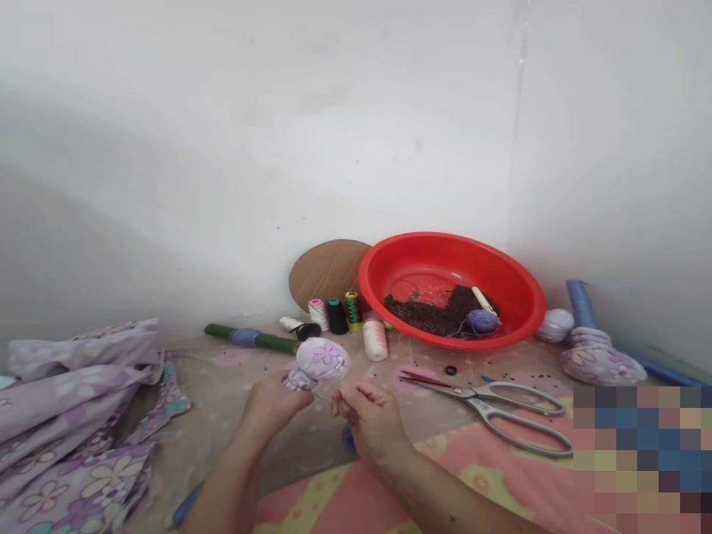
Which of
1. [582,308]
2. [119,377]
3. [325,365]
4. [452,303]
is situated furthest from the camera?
[452,303]

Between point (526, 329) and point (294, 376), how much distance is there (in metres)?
0.421

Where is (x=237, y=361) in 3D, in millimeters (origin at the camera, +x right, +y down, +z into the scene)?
(-261, 278, 503)

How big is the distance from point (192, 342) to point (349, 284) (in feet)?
1.445

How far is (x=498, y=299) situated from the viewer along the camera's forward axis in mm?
617

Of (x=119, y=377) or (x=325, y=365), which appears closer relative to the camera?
(x=325, y=365)

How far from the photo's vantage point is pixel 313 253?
56.2 cm

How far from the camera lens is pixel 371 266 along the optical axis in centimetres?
54.1

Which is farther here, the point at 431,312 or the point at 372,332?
the point at 431,312

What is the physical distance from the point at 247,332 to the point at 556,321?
2.152ft

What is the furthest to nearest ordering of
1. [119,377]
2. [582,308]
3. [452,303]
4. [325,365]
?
[452,303]
[582,308]
[119,377]
[325,365]

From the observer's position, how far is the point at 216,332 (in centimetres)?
58.0

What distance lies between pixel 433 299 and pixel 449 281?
4.04 inches

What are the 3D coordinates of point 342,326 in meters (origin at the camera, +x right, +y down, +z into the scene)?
(-0.036, 0.199, 0.586)

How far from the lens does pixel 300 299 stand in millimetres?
587

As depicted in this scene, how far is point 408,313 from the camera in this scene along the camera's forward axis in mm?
572

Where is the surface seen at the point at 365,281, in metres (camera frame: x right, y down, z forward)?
(0.018, 0.043, 0.502)

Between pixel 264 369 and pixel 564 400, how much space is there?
506 mm

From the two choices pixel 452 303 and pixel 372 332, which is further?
pixel 452 303

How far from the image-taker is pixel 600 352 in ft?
1.231

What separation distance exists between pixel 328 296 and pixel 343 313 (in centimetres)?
7.3

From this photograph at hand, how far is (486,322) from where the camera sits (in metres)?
0.482

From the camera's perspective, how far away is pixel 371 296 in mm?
474
